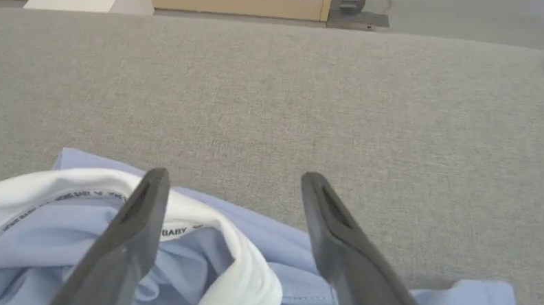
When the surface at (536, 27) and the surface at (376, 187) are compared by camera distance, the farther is the surface at (536, 27).
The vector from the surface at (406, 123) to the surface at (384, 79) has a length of 52 mm.
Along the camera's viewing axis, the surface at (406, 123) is 293 mm out.
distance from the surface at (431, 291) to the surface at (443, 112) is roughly 152 mm
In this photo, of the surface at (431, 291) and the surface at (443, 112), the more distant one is the surface at (443, 112).
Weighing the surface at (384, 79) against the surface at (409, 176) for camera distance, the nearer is the surface at (409, 176).
